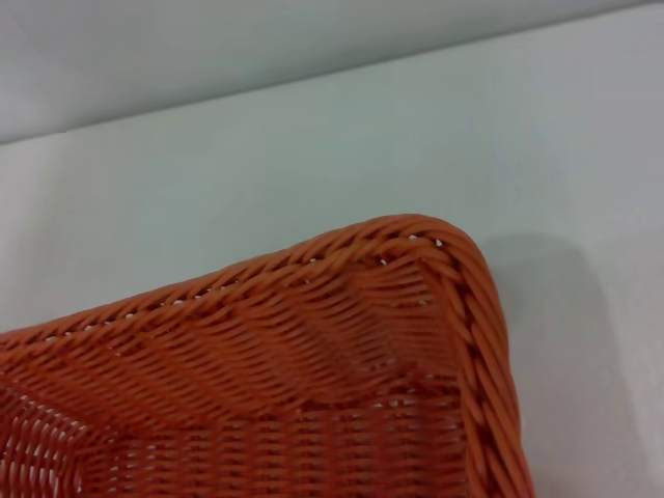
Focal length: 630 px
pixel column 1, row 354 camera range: 294 mm
